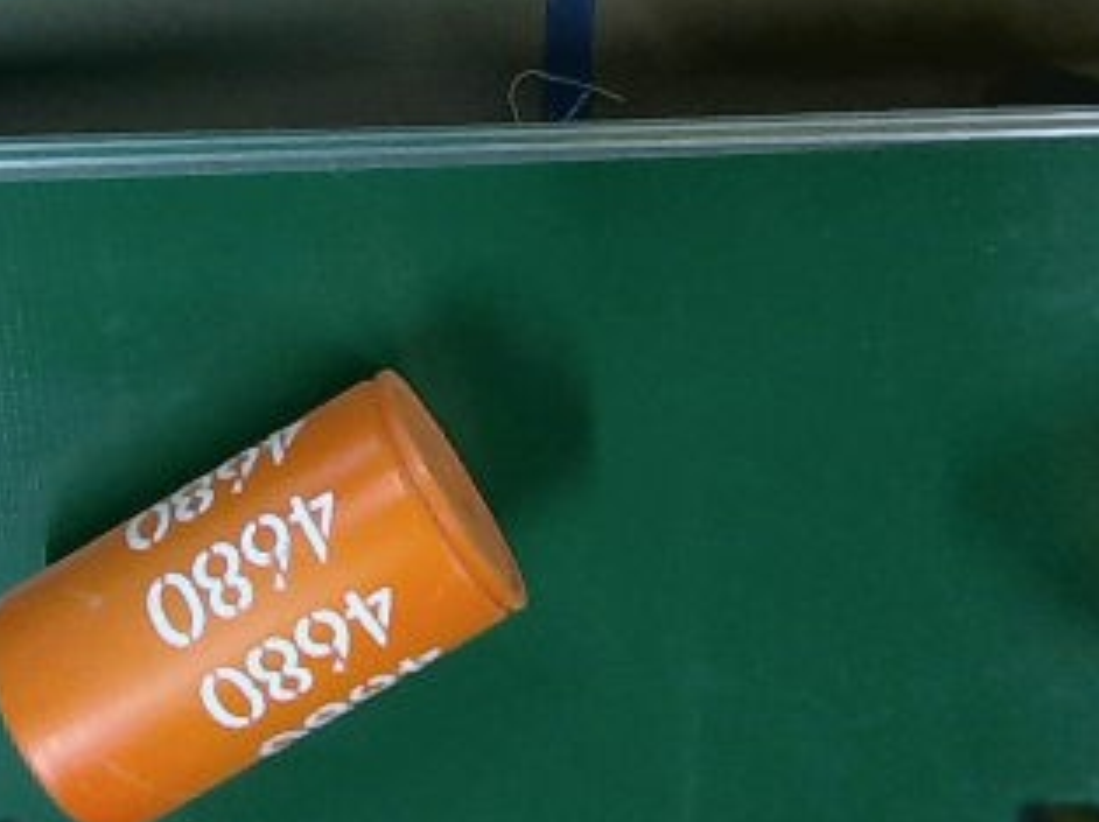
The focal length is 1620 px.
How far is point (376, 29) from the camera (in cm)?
33.7
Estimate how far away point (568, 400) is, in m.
0.288
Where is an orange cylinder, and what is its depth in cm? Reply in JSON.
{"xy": [330, 561], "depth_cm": 24.9}
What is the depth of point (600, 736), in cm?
30.7
